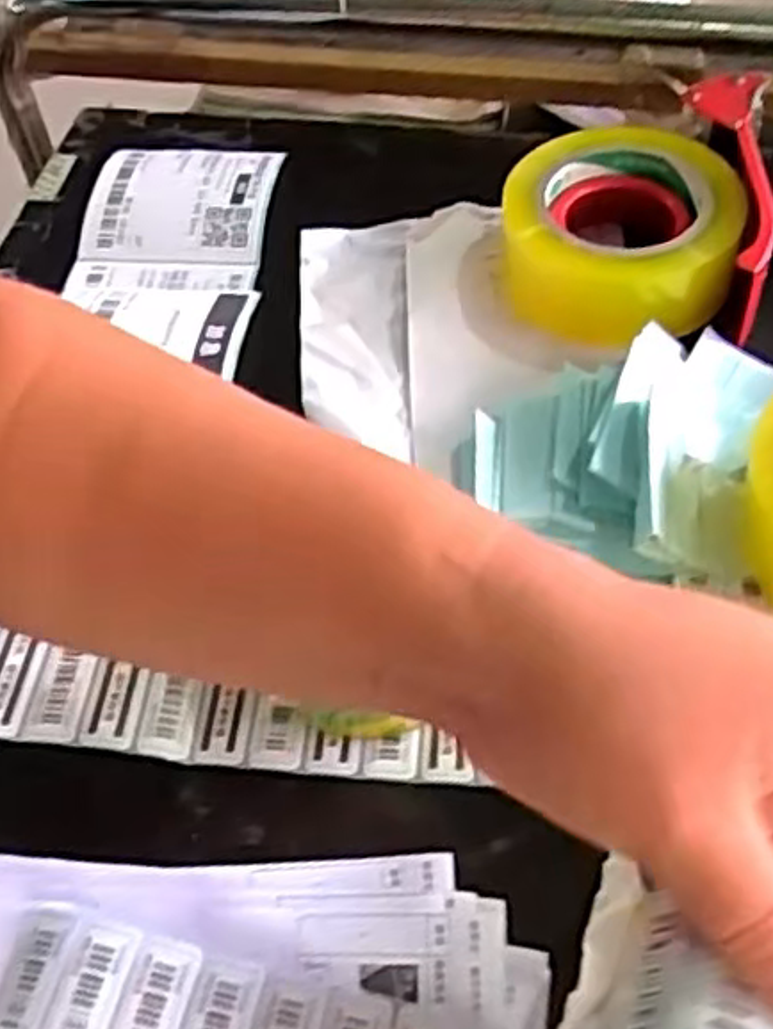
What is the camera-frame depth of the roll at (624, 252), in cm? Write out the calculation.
Edge pixels: (500, 220), (748, 220)
True size parallel to the image plane: about 12.2 cm
Size in pixels = 748 - 500 = 248 px
Focal length: about 1100 px
Depth = focal length * true size / size in pixels = 1100 * 12.2 / 248 = 54.1 cm
